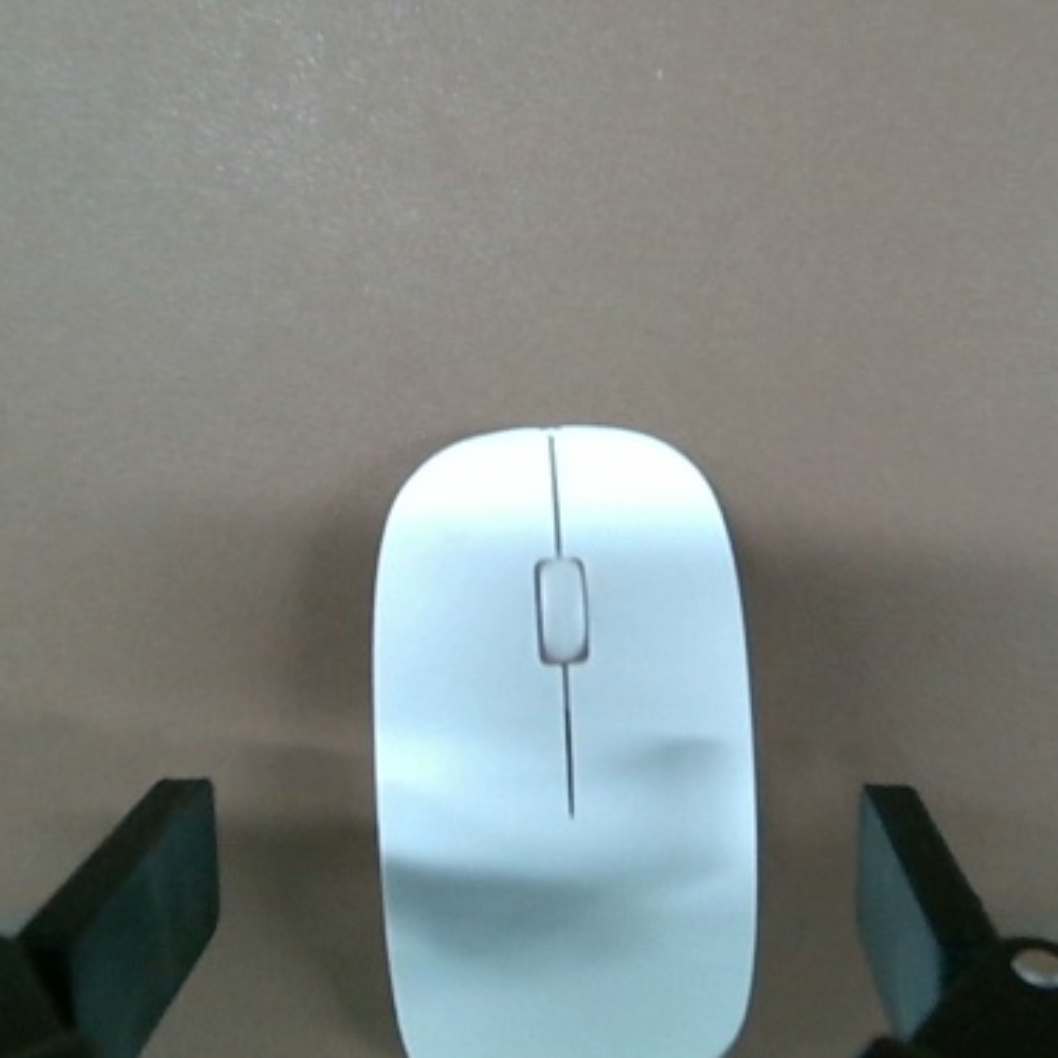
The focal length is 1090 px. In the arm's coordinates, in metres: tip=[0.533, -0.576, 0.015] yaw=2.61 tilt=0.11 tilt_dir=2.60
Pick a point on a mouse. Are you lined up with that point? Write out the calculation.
Mouse: at (564, 730)
Where the gripper would land: (538, 803)
Error right in the image ≈ 0.004 m
Error up in the image ≈ 0.011 m
Image right, in the arm's axes = (cos(yaw), sin(yaw)) = (cos(2.61), sin(2.61)) = (-0.862, 0.507)
Image up, in the arm's axes = (-sin(yaw), cos(yaw)) = (-0.507, -0.862)
Move = error right × image right + error up × image up = 0.004 × (-0.862, 0.507) + 0.011 × (-0.507, -0.862) = (-0.009, -0.007) m
New position = tip + move = (0.533, -0.576) + (-0.009, -0.007) = (0.524, -0.583) m
Length of the move = √((-0.009)² + (-0.007)²) = 0.011 m
Lined up (within 0.02 m)? 0.011 < 0.02, so yes
